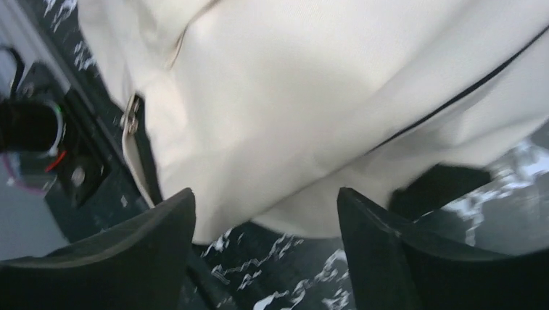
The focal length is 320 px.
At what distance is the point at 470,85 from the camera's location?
0.147m

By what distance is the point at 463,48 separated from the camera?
0.143 m

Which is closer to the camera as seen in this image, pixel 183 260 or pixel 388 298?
pixel 388 298

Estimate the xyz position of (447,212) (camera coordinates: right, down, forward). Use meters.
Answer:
(0.113, 0.038, 0.206)

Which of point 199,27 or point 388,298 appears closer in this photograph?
point 388,298

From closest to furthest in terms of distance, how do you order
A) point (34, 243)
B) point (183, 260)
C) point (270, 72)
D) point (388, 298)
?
point (388, 298) → point (183, 260) → point (270, 72) → point (34, 243)

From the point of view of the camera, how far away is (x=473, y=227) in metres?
0.200

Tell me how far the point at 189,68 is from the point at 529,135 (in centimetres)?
22.3

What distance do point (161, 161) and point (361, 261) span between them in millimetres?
170

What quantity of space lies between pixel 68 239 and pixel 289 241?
0.933 feet

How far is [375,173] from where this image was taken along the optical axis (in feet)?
0.706

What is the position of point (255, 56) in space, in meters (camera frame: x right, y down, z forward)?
(-0.012, -0.060, 0.190)

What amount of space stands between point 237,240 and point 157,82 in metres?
0.148

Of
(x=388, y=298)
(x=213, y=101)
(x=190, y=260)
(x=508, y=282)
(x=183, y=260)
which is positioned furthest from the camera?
(x=190, y=260)

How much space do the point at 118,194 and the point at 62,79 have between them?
174 mm

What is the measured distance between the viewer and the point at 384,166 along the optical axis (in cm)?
21.2

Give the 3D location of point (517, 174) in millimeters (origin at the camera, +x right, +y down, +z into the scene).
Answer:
(148, 12, 191)

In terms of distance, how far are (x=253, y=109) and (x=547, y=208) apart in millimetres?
184

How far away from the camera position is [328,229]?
0.235 m

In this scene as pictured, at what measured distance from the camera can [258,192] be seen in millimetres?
186

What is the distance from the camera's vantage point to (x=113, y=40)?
0.986 feet

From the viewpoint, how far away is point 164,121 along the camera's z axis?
0.242 meters

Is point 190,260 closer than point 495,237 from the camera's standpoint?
No
